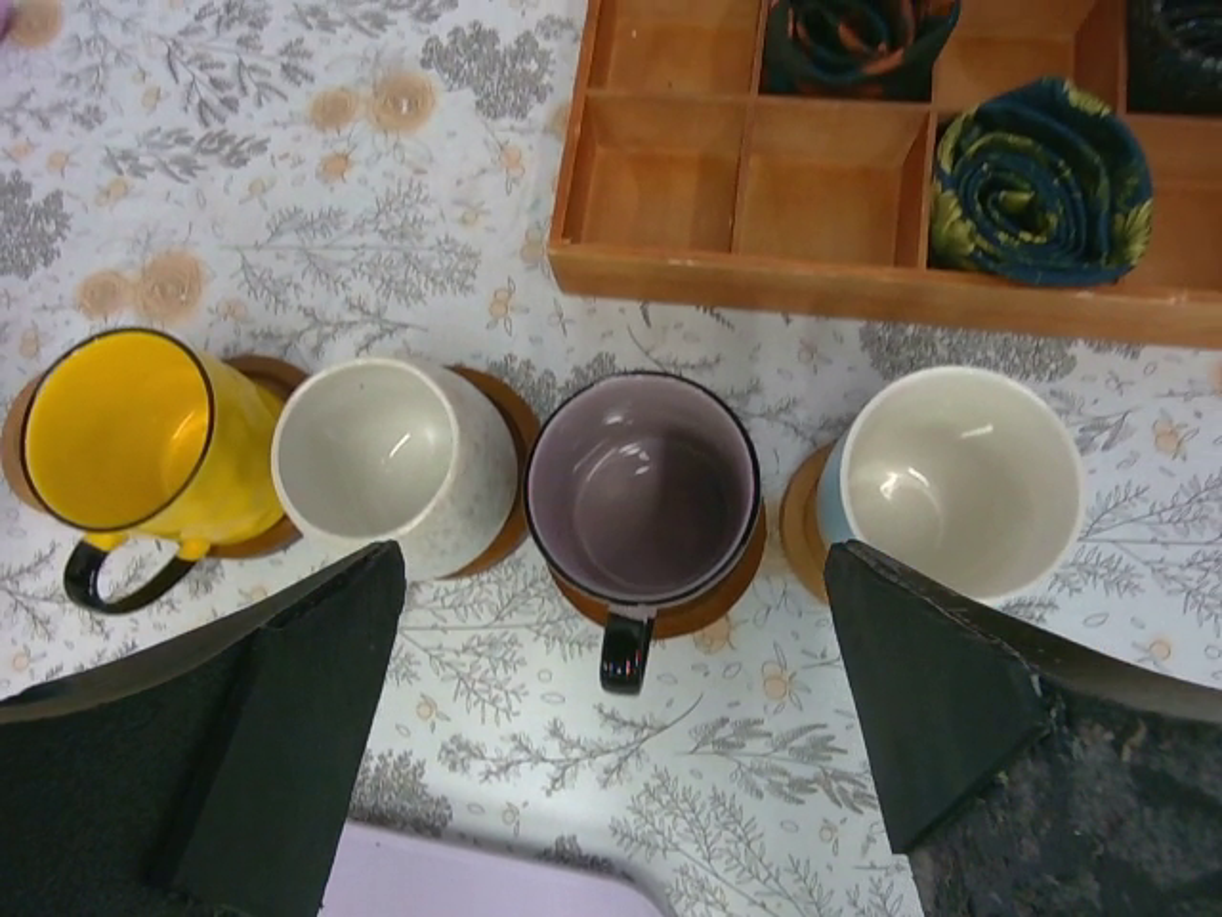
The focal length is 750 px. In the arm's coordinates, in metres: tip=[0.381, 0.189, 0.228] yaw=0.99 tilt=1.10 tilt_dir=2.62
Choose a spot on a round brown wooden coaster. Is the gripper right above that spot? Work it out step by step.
Round brown wooden coaster: at (520, 415)
Going straight down, the gripper lands at: (656, 594)
Error right in the picture ≈ -0.072 m
Error up in the picture ≈ 0.094 m
Picture right, in the arm's axes = (cos(yaw), sin(yaw)) = (cos(0.99), sin(0.99)) = (0.549, 0.836)
Picture up, in the arm's axes = (-sin(yaw), cos(yaw)) = (-0.836, 0.549)
Move = error right × picture right + error up × picture up = -0.072 × (0.549, 0.836) + 0.094 × (-0.836, 0.549) = (-0.118, -0.009) m
New position = tip + move = (0.381, 0.189) + (-0.118, -0.009) = (0.263, 0.180) m
Length of the move = √((-0.118)² + (-0.009)²) = 0.118 m
Lined up (within 0.02 m)? 0.118 ≥ 0.02, so no
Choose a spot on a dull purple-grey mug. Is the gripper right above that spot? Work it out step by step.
Dull purple-grey mug: at (642, 467)
Going straight down, the gripper lands at: (656, 594)
Error right in the picture ≈ -0.011 m
Error up in the picture ≈ 0.066 m
Picture right, in the arm's axes = (cos(yaw), sin(yaw)) = (cos(0.99), sin(0.99)) = (0.549, 0.836)
Picture up, in the arm's axes = (-sin(yaw), cos(yaw)) = (-0.836, 0.549)
Move = error right × picture right + error up × picture up = -0.011 × (0.549, 0.836) + 0.066 × (-0.836, 0.549) = (-0.061, 0.027) m
New position = tip + move = (0.381, 0.189) + (-0.061, 0.027) = (0.320, 0.216) m
Length of the move = √((-0.061)² + 0.027²) = 0.067 m
Lined up (within 0.02 m)? 0.067 ≥ 0.02, so no
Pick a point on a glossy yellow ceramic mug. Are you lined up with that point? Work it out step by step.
Glossy yellow ceramic mug: at (146, 438)
Going straight down, the gripper lands at: (656, 594)
Error right in the picture ≈ -0.253 m
Error up in the picture ≈ 0.079 m
Picture right, in the arm's axes = (cos(yaw), sin(yaw)) = (cos(0.99), sin(0.99)) = (0.549, 0.836)
Picture up, in the arm's axes = (-sin(yaw), cos(yaw)) = (-0.836, 0.549)
Move = error right × picture right + error up × picture up = -0.253 × (0.549, 0.836) + 0.079 × (-0.836, 0.549) = (-0.205, -0.168) m
New position = tip + move = (0.381, 0.189) + (-0.205, -0.168) = (0.176, 0.021) m
Length of the move = √((-0.205)² + (-0.168)²) = 0.265 m
Lined up (within 0.02 m)? 0.265 ≥ 0.02, so no
